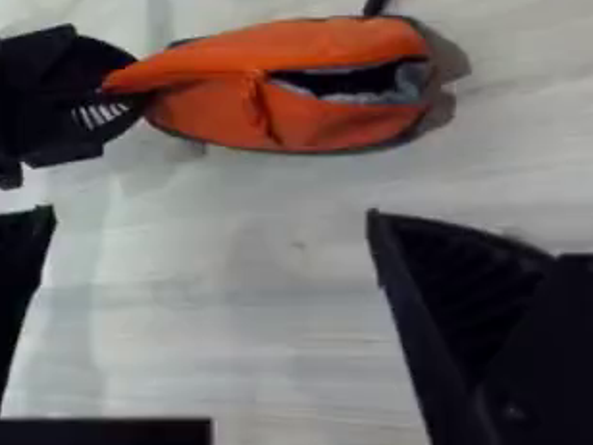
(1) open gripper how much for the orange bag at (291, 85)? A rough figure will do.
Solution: I'd estimate 8 cm.
